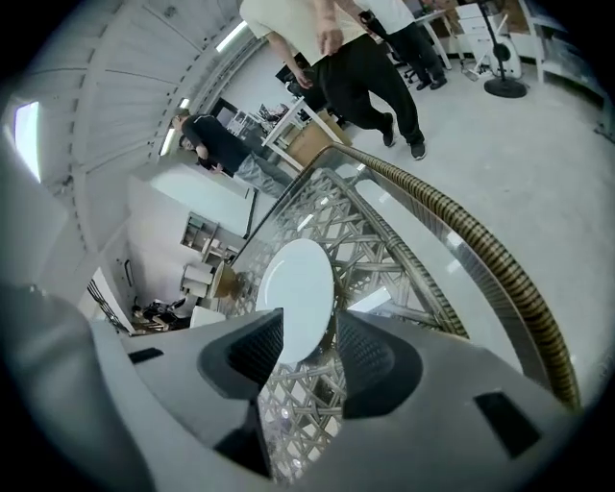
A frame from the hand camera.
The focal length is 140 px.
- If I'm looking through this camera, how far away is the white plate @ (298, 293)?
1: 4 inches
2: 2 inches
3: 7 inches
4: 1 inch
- 3
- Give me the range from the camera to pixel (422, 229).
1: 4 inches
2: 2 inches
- 1
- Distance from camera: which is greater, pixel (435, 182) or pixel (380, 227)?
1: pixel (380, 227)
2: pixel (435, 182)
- 2
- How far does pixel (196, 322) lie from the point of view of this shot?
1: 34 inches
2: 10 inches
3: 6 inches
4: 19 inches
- 2
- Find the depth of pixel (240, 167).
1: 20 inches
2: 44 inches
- 2
